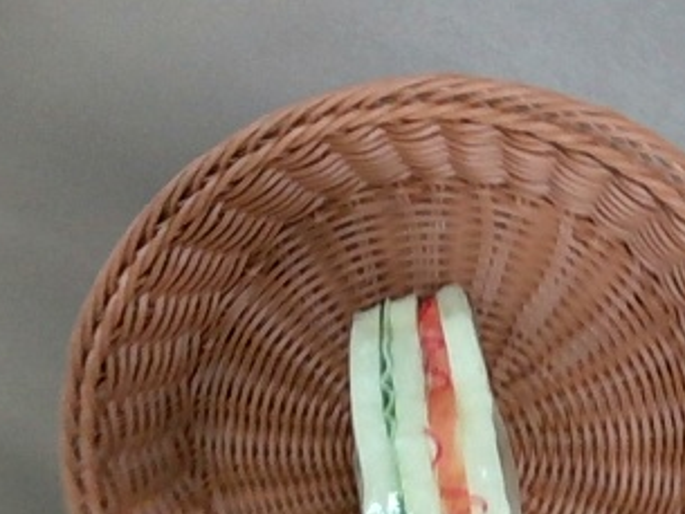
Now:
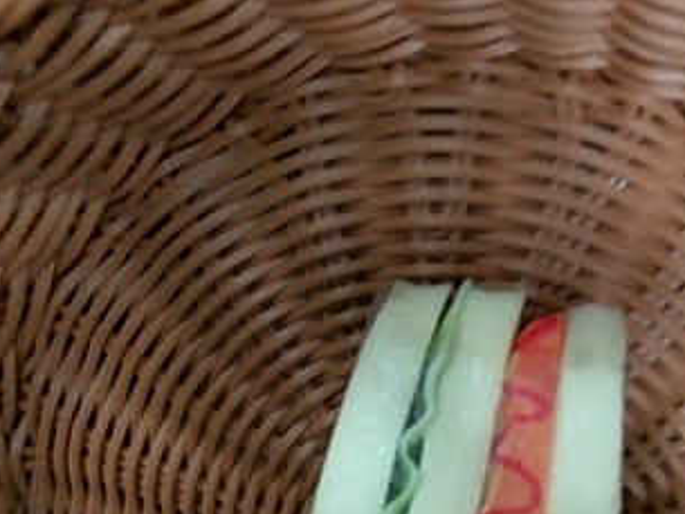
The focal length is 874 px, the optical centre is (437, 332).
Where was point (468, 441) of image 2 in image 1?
[412, 368]
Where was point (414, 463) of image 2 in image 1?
[390, 387]
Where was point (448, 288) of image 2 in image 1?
[379, 306]
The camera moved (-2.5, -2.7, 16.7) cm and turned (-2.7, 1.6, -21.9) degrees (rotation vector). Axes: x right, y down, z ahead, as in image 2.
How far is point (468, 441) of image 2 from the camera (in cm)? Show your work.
Same point in image 1: (412, 368)
Lens distortion: small
With the camera's turn undone = (412, 368) rotated by (2.7, -1.6, 21.9) degrees = (384, 311)
Parallax in y = 311 - 441 = -130 px
Pixels from centre = 311 - 332 = -21 px
Depth = (focal length * move down - pixels from centre * move ahead) / parallax = (874 * (-2.7) - (-21) * 16.7) / (-130) = (-2359.8 - (-350.7)) / (-130) = -2009.1 / (-130) = 15.5 cm
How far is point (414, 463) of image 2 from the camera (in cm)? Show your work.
Same point in image 1: (390, 387)
Lens distortion: small
With the camera's turn undone = (390, 387) rotated by (2.7, -1.6, 21.9) degrees = (357, 321)
Parallax in y = 321 - 463 = -142 px
Pixels from centre = 321 - 332 = -11 px
Depth = (focal length * move down - pixels from centre * move ahead) / parallax = (874 * (-2.7) - (-11) * 16.7) / (-142) = (-2359.8 - (-183.7)) / (-142) = -2176.1 / (-142) = 15.3 cm
